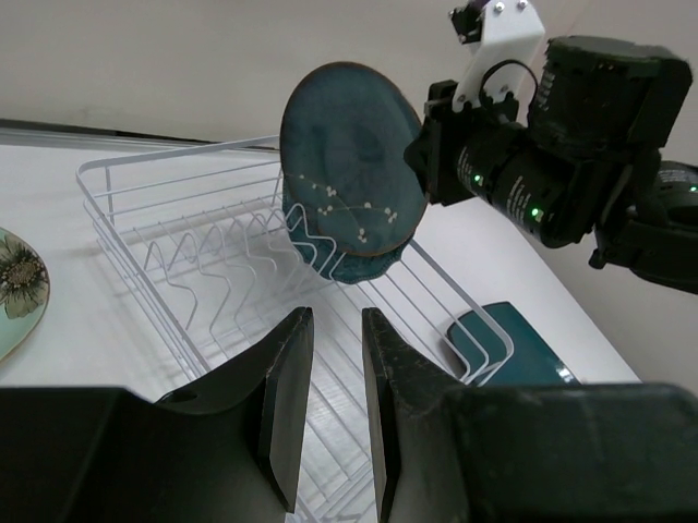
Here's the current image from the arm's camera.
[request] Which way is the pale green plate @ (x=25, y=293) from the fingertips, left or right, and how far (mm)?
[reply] left 301
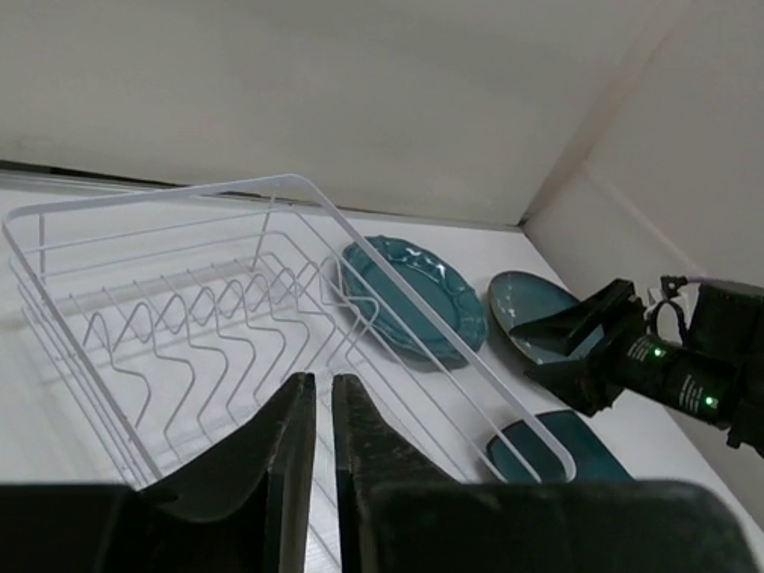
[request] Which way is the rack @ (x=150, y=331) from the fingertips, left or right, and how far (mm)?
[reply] left 175
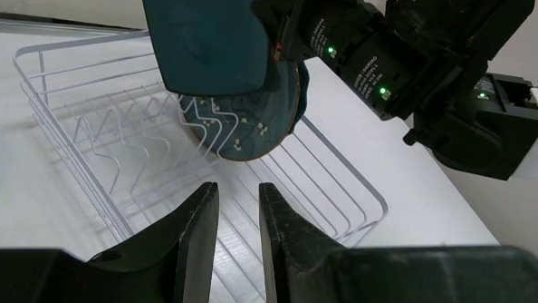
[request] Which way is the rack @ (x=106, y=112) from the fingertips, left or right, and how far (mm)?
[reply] left 207
